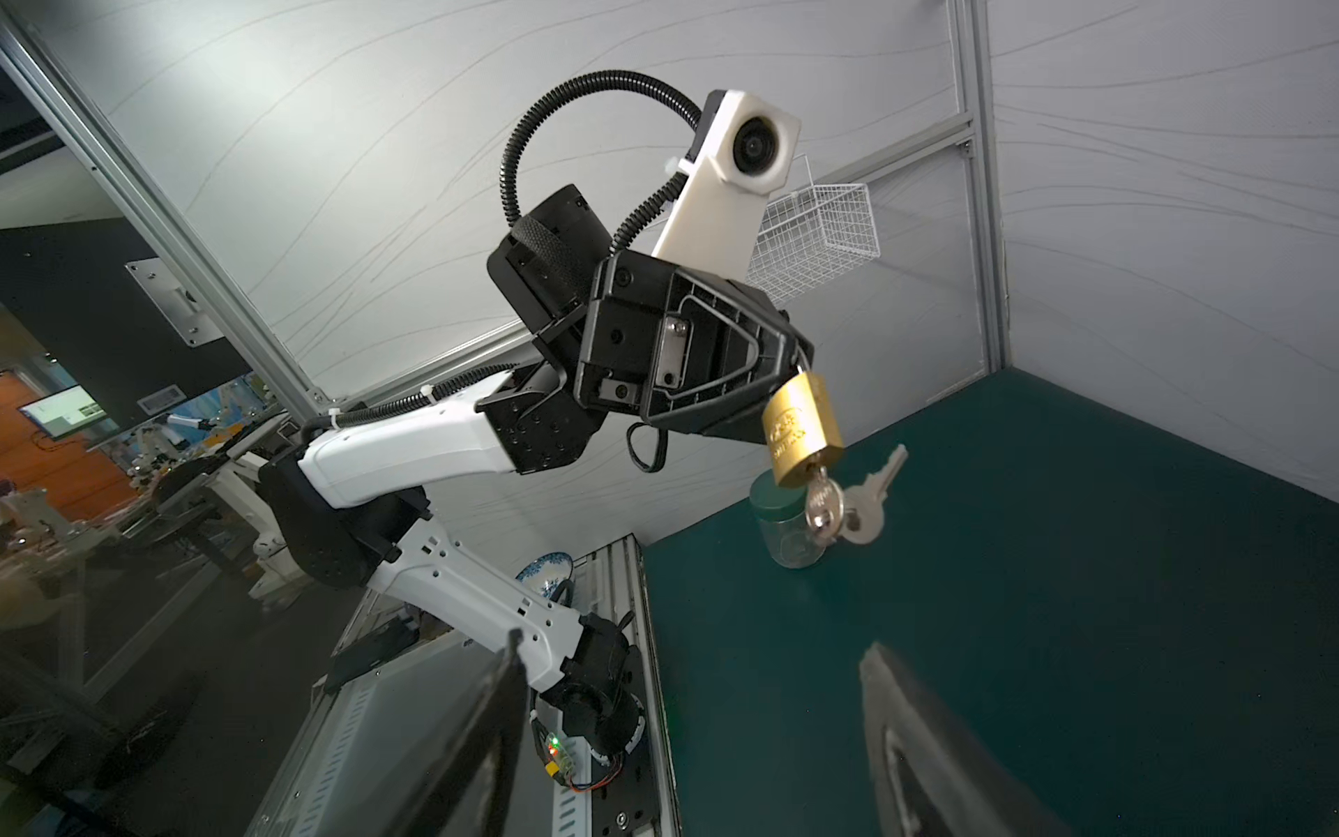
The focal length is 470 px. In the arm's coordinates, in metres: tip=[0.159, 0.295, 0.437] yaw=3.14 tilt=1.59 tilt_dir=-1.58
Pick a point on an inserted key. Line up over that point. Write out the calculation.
Inserted key: at (823, 499)
Spot straight below the gripper: below the image
Offset right in the image ≈ 0.038 m
Offset up in the image ≈ 0.040 m
Image right, in the arm's axes = (cos(yaw), sin(yaw)) = (cos(3.14), sin(3.14)) = (-1.000, 0.002)
Image up, in the arm's axes = (-sin(yaw), cos(yaw)) = (-0.002, -1.000)
Move = offset right · image right + offset up · image up = 0.038 · (-1.000, 0.002) + 0.040 · (-0.002, -1.000) = (-0.038, -0.040) m
Target = tip + move = (0.159, 0.295) + (-0.038, -0.040) = (0.121, 0.255) m
Length of the move = √((-0.038)² + (-0.040)²) = 0.055 m
Lined up before the move (within 0.02 m)? 0.055 ≥ 0.02, so no
